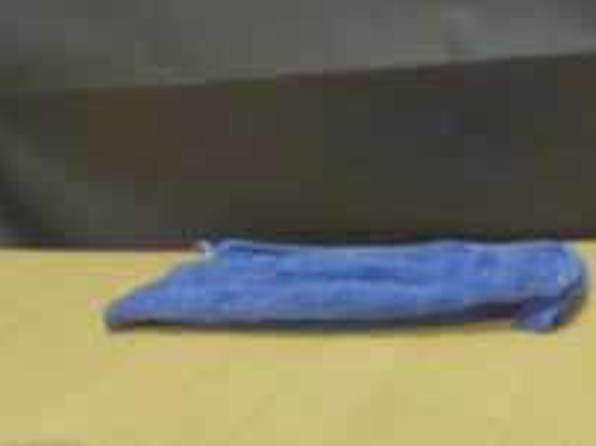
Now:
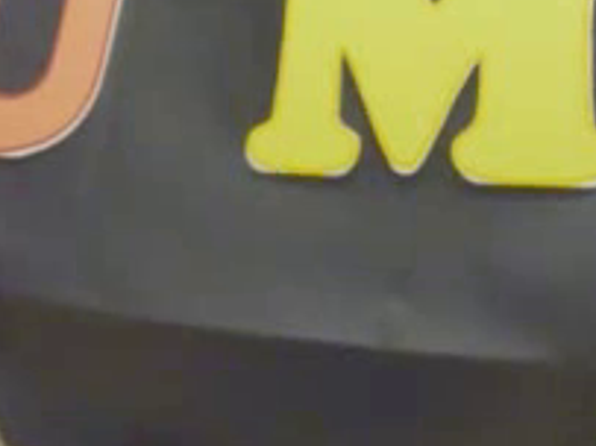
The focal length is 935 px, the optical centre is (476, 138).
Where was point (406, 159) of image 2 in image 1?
out of view
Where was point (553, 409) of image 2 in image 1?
out of view
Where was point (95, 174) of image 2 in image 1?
out of view
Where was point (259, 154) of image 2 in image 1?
out of view
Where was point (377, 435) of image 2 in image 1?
[470, 165]
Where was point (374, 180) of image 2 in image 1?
out of view
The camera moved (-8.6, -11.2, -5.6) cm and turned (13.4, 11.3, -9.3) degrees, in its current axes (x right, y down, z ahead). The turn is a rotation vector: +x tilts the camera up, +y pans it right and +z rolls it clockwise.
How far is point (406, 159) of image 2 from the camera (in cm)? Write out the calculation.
In image 1: out of view, so can't triangulate
Depth ≈ 84.2 cm
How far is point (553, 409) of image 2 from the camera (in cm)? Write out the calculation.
In image 1: out of view, so can't triangulate
Depth ≈ 78.2 cm
